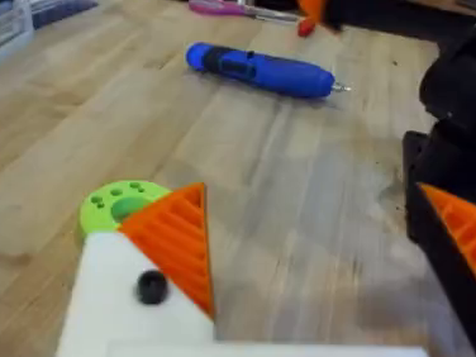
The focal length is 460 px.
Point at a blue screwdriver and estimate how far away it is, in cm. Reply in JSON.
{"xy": [286, 76], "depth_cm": 60.8}
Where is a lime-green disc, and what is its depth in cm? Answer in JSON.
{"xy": [118, 200], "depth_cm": 39.6}
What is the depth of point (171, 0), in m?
0.919
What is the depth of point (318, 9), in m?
0.257
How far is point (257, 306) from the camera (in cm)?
34.7
